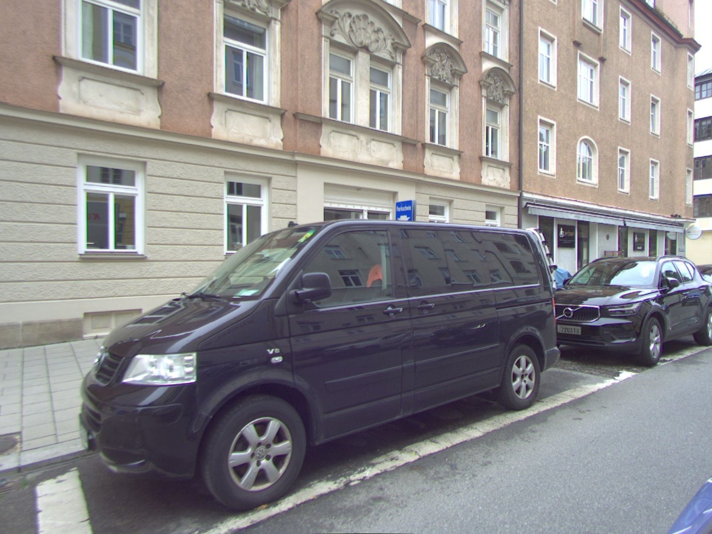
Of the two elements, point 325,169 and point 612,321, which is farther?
point 325,169

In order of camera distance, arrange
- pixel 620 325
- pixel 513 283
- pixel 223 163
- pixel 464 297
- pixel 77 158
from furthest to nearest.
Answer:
pixel 223 163 > pixel 77 158 > pixel 620 325 > pixel 513 283 > pixel 464 297

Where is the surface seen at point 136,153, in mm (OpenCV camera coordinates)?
(-4183, -2086, 8512)

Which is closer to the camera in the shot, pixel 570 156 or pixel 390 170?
pixel 390 170

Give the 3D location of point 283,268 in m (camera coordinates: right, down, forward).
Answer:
(-0.52, 0.01, 3.20)

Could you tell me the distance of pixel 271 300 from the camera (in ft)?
9.70

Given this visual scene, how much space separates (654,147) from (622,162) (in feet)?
13.1

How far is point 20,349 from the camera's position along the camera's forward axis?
729 centimetres

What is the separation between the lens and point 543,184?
16911mm

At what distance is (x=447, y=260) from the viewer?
3.99m

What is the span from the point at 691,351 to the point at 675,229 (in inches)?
969

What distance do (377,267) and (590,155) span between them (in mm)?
19174

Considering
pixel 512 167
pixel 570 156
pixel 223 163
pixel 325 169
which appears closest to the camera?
pixel 223 163

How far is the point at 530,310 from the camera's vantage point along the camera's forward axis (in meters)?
4.70

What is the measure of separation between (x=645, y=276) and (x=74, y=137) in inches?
439

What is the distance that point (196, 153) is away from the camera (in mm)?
9170

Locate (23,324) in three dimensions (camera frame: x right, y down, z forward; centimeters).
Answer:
(-549, 91, 745)

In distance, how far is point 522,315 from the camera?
15.1 feet

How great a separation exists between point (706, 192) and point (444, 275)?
44.1 m

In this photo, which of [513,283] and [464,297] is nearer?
[464,297]

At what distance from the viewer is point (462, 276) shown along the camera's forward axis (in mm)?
4087

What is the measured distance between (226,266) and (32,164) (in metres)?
5.52

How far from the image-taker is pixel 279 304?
9.76 feet
